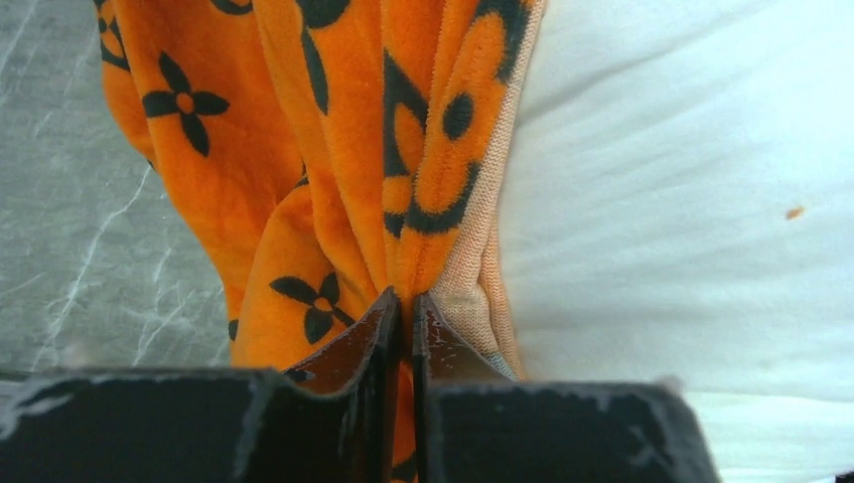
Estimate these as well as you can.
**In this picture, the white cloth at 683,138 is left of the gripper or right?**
right

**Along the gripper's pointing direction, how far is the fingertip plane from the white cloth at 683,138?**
1.2 centimeters

